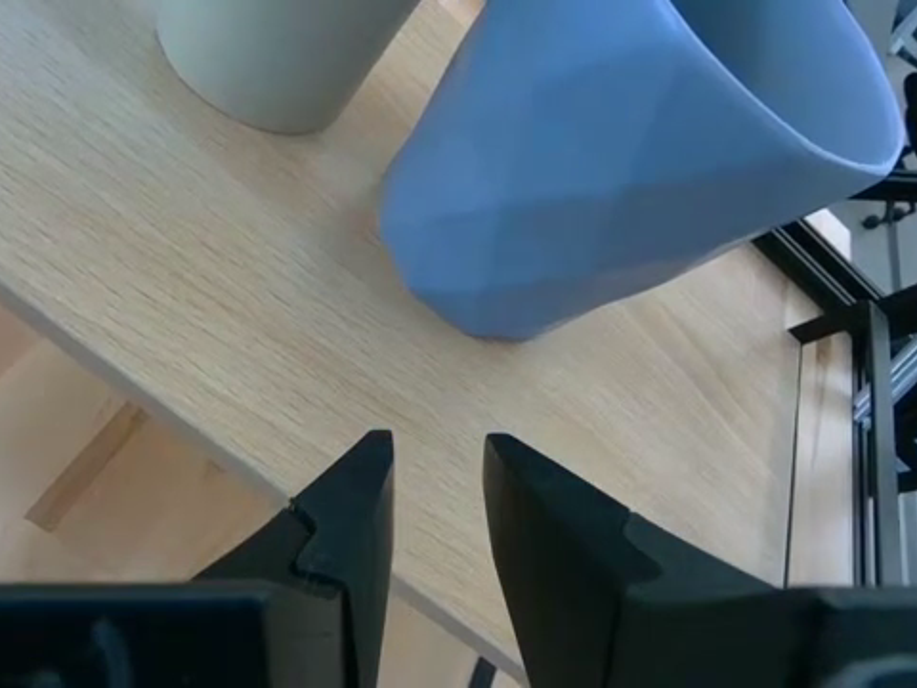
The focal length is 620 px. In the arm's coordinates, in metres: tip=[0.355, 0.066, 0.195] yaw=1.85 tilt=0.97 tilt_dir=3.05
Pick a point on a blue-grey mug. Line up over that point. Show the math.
Blue-grey mug: at (631, 155)
Spot straight below the gripper: (340, 516)
Gap right in the image ~ 0.018 m
Gap up in the image ~ 0.048 m
Image right, in the arm's axes = (cos(yaw), sin(yaw)) = (cos(1.85), sin(1.85)) = (-0.276, 0.961)
Image up, in the arm's axes = (-sin(yaw), cos(yaw)) = (-0.961, -0.276)
Move = gap right * image right + gap up * image up = 0.018 * (-0.276, 0.961) + 0.048 * (-0.961, -0.276) = (-0.051, 0.004) m
New position = tip + move = (0.355, 0.066) + (-0.051, 0.004) = (0.304, 0.070) m
Length of the move = sqrt((-0.051)**2 + 0.004**2) = 0.051 m
Lined up before moving (within 0.02 m)? 0.051 >= 0.02, so no
